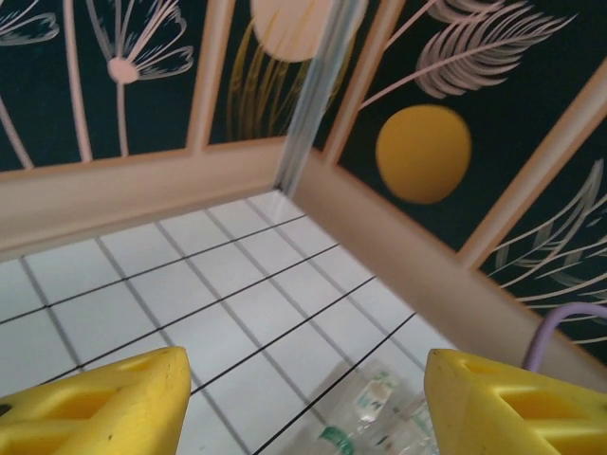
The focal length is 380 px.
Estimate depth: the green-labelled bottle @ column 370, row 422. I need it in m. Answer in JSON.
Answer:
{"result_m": 0.432}
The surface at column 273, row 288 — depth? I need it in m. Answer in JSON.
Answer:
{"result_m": 0.623}
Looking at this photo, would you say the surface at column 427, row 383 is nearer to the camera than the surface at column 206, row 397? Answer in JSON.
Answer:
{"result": true}
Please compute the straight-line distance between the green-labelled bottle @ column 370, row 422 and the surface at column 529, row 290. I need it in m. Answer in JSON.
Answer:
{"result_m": 0.363}
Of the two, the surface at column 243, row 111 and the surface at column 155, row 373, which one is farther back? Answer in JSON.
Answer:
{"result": "surface at column 243, row 111"}
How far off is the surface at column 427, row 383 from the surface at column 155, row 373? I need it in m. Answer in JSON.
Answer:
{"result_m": 0.064}
